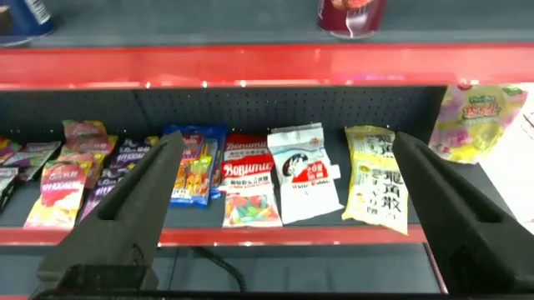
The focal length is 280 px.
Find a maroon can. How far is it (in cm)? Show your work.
Pixel: (350, 15)
Opposite edges: (318, 19), (380, 19)
Size in the image = 380 - 318 = 62 px
Physical size: about 6.0 cm
Depth = focal length * physical size / size in the image = 280 * 6.0 / 62 = 27.1 cm
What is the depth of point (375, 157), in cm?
68.3
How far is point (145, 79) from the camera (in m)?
0.287
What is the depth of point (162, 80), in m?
0.287
